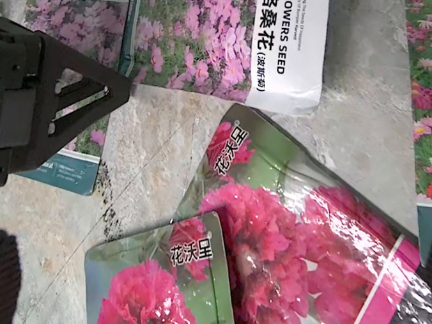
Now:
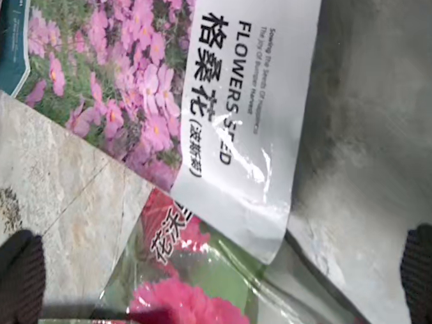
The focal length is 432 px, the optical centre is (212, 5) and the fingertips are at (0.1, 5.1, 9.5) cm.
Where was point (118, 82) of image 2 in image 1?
[207, 46]
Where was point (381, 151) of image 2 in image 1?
[352, 90]
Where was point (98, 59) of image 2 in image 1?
[192, 35]
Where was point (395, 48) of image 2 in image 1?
[358, 35]
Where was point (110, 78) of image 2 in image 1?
[200, 45]
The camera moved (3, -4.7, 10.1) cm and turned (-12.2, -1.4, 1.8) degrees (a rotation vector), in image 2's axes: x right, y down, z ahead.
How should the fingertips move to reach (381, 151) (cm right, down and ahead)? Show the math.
Match in image 1: (352, 90)
Lens distortion: small
With the camera's turn undone = (352, 90) rotated by (12.2, 1.4, -1.8) degrees = (362, -7)
Disparity in y = -7 - 151 = -158 px
Pixels from centre = -7 - 5 = -12 px
Depth = (focal length · move down - pixels from centre · move ahead) / disparity = (432 · (-4.7) - (-12) · 10.1) / (-158) = (-2030.4 - (-121.2)) / (-158) = -1909.2 / (-158) = 12.1 cm
Right of the camera ≈ 4.7 cm
Down from the camera ≈ 3.8 cm
From the fingertips = (right, down, depth) - fingertips = (4.7, 3.8, 12.1) - (0.1, 5.1, 9.5) = (4.6, -1.3, 2.6) cm
Is that point where the fingertips would close? no
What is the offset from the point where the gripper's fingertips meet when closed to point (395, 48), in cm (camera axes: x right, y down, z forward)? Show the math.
Match in image 1: (358, 35)
Lens distortion: small
With the camera's turn undone = (358, 35) rotated by (12.2, 1.4, -1.8) degrees = (371, -62)
Disparity in y = -62 - 48 = -110 px
Pixels from centre = -62 - 5 = -67 px
Depth = (focal length · move down - pixels from centre · move ahead) / disparity = (432 · (-4.7) - (-67) · 10.1) / (-110) = (-2030.4 - (-676.7)) / (-110) = -1353.7 / (-110) = 12.3 cm
Right of the camera = (x - centre x) · depth / focal length = (395 - 212) · 12.3 / 432 = 5.2 cm
Down from the camera = (y - centre y) · depth / focal length = (48 - 5) · 12.3 / 432 = 1.2 cm
From the fingertips = (right, down, depth) - fingertips = (5.2, 1.2, 12.3) - (0.1, 5.1, 9.5) = (5.1, -3.9, 2.8) cm
Is that point where the fingertips would close? no
